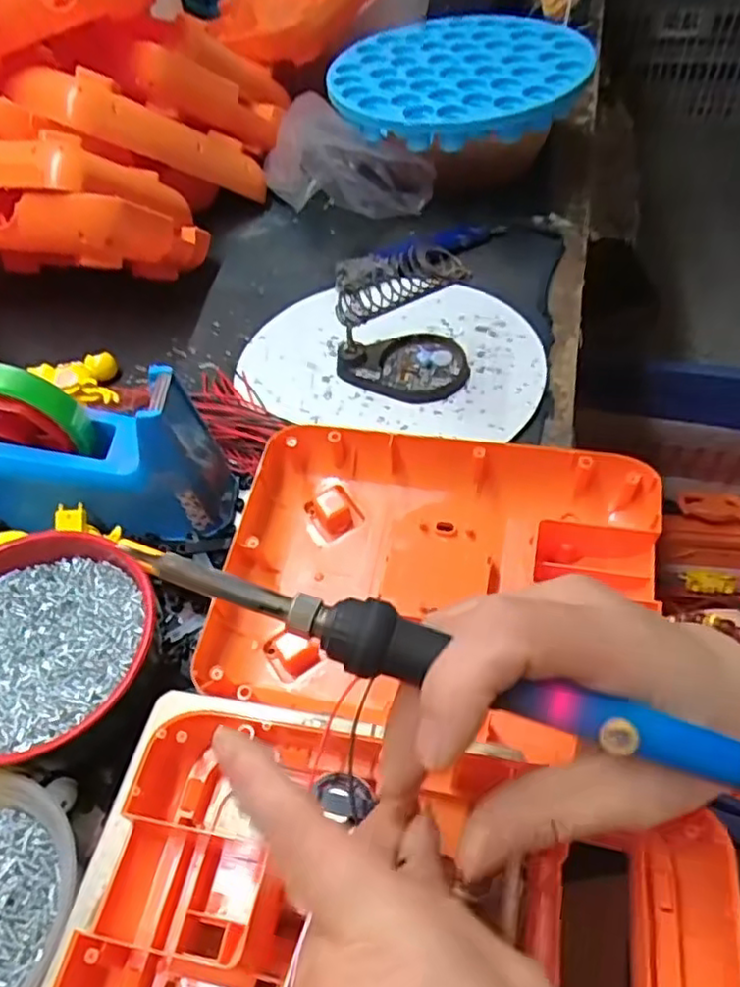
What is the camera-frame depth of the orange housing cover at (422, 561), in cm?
36.9
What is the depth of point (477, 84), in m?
0.569
